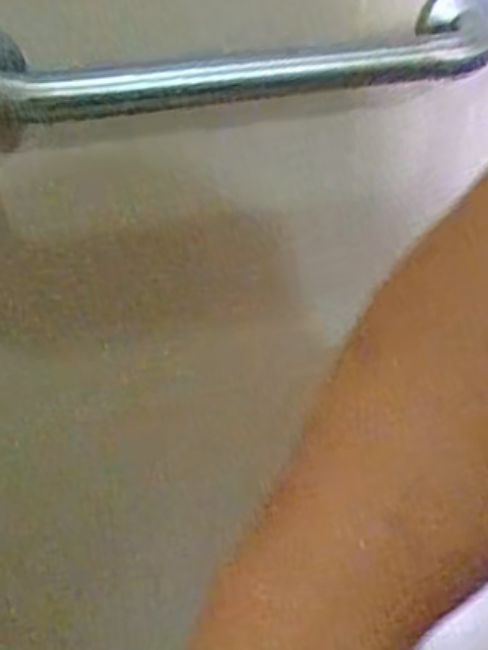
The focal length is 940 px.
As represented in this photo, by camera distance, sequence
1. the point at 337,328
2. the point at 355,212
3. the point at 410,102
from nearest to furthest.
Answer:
the point at 410,102 → the point at 355,212 → the point at 337,328

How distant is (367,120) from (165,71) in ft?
0.71

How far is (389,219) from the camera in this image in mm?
897

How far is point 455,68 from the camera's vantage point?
2.302ft

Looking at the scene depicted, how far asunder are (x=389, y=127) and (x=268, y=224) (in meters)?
0.14

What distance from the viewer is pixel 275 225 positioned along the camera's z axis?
2.765 ft

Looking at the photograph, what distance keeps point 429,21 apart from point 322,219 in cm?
20.2

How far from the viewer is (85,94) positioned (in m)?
0.61

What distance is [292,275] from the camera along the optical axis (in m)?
0.91

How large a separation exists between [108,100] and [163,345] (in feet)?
1.14

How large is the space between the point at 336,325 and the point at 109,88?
0.44 meters

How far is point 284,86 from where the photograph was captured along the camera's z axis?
657mm

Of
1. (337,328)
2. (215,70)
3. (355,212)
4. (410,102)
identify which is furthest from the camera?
(337,328)

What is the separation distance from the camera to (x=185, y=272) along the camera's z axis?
85.2 cm

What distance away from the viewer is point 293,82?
65.2 centimetres

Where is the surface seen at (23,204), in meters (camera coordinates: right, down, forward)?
(-0.164, -0.090, 0.725)

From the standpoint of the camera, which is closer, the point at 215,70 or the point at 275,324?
the point at 215,70

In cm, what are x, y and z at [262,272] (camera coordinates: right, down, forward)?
(1.8, -4.9, 89.1)

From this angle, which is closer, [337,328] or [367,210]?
[367,210]

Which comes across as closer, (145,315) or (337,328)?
(145,315)

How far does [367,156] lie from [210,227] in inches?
5.88

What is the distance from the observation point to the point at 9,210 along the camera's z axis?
2.396 feet

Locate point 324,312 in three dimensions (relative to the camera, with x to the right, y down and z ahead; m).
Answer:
(0.082, -0.013, 0.964)
